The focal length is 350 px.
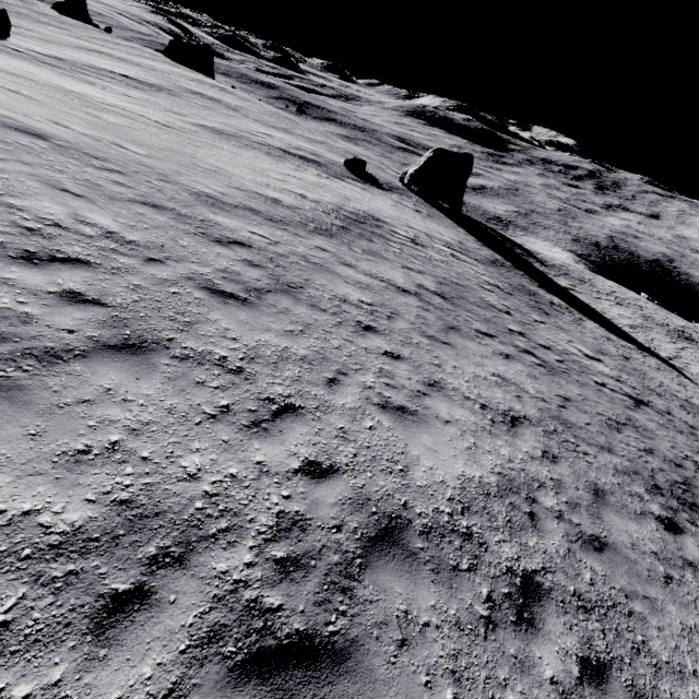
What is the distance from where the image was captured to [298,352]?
6.57 metres

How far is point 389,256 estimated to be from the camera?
1544 centimetres

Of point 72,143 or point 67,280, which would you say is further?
point 72,143

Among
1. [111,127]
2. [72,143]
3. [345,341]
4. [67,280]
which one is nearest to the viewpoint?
[67,280]

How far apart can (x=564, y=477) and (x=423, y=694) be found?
571 cm

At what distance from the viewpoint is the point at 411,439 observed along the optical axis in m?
6.06

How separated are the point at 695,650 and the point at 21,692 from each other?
839cm

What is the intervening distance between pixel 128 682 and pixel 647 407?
18.5 meters

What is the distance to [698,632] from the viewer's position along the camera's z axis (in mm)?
5695

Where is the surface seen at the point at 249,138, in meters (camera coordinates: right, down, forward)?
(-8.45, -17.88, 29.56)

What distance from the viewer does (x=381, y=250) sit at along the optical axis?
15680 mm

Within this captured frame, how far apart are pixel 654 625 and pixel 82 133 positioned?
61.4 feet

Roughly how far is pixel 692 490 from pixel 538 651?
971 centimetres

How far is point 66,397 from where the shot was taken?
374 cm

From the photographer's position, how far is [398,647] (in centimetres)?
345

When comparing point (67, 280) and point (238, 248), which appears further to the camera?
point (238, 248)

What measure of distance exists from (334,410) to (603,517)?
19.5 feet

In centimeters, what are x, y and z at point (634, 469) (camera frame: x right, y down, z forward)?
(764, 321, 938)

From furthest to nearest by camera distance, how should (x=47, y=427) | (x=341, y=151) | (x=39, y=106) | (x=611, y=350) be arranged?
1. (x=341, y=151)
2. (x=611, y=350)
3. (x=39, y=106)
4. (x=47, y=427)

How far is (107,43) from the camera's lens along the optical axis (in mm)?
70312

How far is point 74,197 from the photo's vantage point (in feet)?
23.9

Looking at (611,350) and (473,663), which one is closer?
(473,663)

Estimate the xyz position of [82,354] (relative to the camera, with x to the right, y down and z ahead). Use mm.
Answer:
(-3271, 60, 4281)
